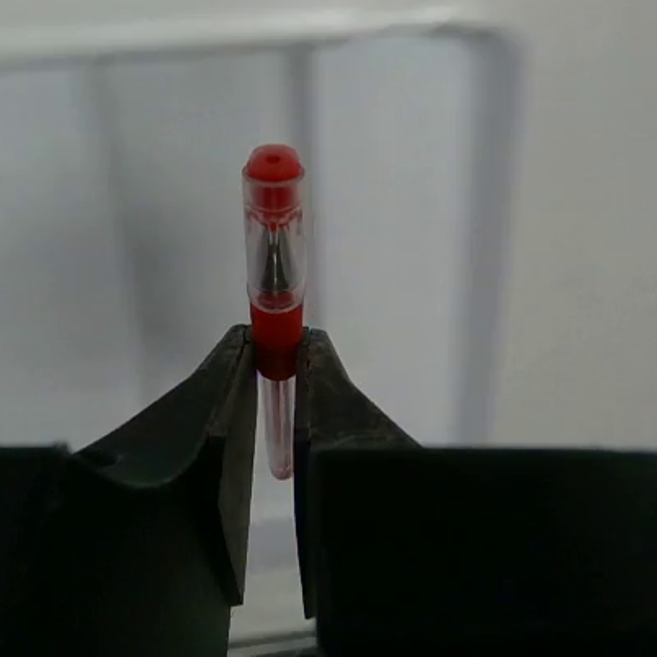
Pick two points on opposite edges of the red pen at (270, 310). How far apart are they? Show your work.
Actual size ~ 1.0 cm
Edges: (251, 311), (301, 310)
Apparent size = sqrt((301 - 251)**2 + (311 - 310)**2) = 50 px
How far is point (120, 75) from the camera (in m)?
0.256
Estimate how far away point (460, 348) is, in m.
0.333
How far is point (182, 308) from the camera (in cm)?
30.2
